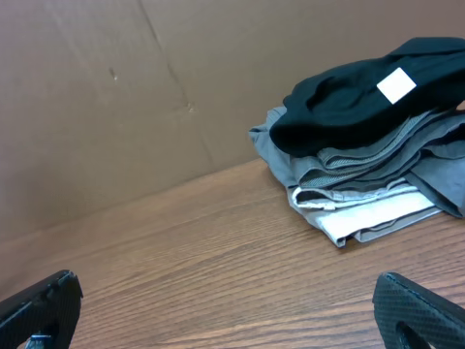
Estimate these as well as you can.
**Question:** How far ahead along the tool axis is the black garment at (x=342, y=114) from the TCP? Roughly is fine.
**Answer:** 25cm.

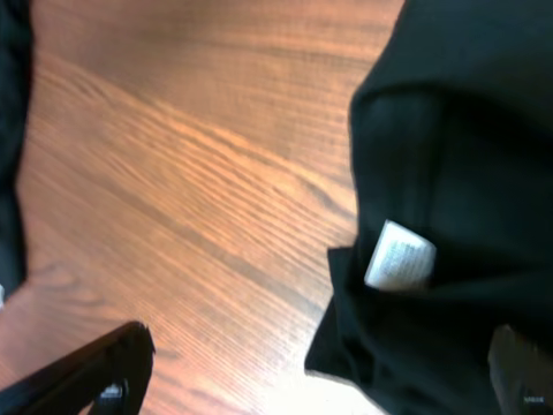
**Question:** How far ahead along the tool axis is the black garment at (x=522, y=108) from the TCP? Roughly is fine.
**Answer:** 11cm.

